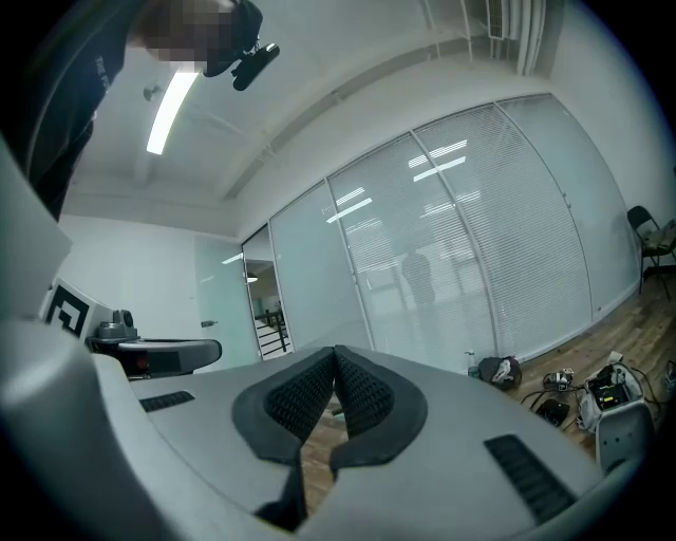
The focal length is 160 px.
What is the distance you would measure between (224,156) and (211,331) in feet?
9.102

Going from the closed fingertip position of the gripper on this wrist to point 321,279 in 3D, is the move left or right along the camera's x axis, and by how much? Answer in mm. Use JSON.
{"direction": "left", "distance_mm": 173}

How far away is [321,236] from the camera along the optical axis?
5.917 ft

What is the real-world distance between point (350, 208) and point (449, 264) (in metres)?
1.102

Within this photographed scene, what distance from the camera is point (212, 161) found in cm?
199.3

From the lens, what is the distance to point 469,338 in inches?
41.32

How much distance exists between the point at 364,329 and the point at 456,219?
51.74 inches

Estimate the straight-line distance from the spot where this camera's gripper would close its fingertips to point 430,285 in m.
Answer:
1.392

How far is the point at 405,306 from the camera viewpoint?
1.346 meters

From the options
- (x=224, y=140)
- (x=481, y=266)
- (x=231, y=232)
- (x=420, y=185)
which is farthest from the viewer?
(x=231, y=232)

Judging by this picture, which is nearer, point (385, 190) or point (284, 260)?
point (385, 190)

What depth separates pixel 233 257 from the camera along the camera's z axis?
2.583m

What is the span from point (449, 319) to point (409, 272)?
21.18 inches

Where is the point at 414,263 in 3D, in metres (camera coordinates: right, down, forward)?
(0.672, -0.035, 1.315)

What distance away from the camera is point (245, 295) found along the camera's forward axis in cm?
257.3

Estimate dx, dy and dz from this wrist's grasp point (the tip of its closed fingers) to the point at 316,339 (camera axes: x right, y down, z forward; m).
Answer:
(-0.248, 0.813, 1.708)

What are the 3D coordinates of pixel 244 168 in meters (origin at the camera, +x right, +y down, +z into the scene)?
(-1.586, -1.692, 2.244)

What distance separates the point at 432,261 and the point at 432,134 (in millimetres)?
1291

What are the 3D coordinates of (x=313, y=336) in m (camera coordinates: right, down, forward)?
(-0.295, 0.835, 1.834)

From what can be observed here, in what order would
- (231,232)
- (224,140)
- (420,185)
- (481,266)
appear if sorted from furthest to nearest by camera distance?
(231,232), (224,140), (420,185), (481,266)

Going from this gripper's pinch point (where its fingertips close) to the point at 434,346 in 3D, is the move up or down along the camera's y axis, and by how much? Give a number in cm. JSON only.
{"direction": "down", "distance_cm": 63.6}

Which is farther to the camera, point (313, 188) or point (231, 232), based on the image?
point (231, 232)

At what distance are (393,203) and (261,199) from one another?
7.090ft

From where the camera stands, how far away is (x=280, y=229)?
2161mm

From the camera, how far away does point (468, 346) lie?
3.435 feet

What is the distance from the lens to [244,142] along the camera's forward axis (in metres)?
1.897

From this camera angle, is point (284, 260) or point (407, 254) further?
point (284, 260)
